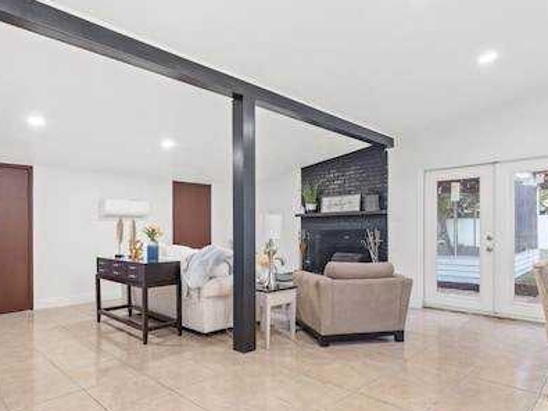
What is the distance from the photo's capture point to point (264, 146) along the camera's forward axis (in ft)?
19.3

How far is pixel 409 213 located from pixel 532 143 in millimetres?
1654

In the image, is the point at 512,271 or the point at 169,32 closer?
the point at 169,32

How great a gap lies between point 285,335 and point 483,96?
3582 millimetres

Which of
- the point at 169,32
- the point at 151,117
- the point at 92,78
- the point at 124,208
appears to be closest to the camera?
the point at 169,32

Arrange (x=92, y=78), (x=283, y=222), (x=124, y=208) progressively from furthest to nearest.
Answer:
1. (x=283, y=222)
2. (x=124, y=208)
3. (x=92, y=78)

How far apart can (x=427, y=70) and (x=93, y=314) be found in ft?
15.9

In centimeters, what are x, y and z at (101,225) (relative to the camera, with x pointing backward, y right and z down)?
(-604, -271, 32)

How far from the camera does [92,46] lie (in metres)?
2.58

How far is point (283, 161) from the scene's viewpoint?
6.98 meters

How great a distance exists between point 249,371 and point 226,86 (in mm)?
2371

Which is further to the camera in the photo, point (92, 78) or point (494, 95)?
point (494, 95)

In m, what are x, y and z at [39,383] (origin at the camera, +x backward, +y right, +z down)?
(-2.77, -1.73, 1.31)

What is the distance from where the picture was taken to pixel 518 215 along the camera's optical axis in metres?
5.10

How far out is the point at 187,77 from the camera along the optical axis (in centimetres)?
315

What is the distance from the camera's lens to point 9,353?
11.3 ft

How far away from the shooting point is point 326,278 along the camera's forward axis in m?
3.84

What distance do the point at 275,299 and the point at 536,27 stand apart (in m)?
3.23

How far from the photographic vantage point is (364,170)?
6546mm

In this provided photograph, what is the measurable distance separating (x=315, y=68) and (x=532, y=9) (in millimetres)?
1658

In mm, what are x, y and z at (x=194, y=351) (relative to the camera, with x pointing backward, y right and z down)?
(-3580, -736, 1351)

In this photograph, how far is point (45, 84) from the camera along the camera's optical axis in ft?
10.6

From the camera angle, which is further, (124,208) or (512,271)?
(124,208)
